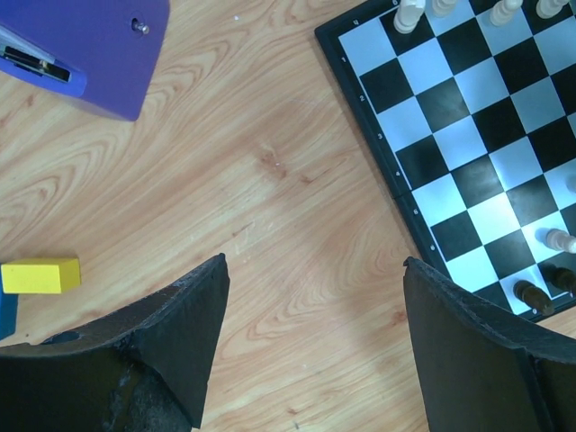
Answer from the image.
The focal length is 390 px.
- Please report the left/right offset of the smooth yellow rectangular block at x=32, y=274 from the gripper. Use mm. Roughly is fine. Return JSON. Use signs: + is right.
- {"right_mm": -234}
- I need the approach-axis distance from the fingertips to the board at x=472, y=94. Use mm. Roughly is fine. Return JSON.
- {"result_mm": 176}
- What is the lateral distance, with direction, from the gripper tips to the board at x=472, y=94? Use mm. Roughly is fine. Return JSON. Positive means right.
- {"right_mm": 116}
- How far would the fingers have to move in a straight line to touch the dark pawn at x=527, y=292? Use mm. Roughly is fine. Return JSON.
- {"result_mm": 216}
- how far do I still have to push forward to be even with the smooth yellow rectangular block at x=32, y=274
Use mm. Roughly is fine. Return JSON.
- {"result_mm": 83}
